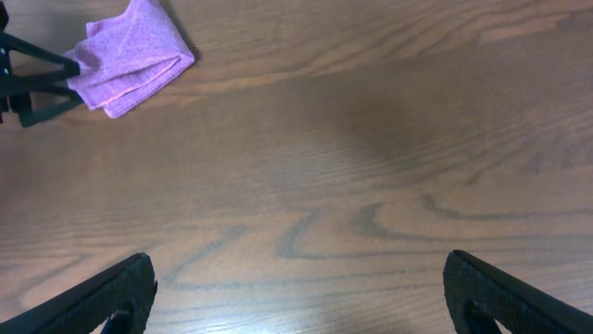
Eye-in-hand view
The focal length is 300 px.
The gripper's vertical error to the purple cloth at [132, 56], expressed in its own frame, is 40 millimeters up.
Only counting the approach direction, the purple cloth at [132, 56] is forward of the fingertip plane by 339 millimeters.
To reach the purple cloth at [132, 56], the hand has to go left.
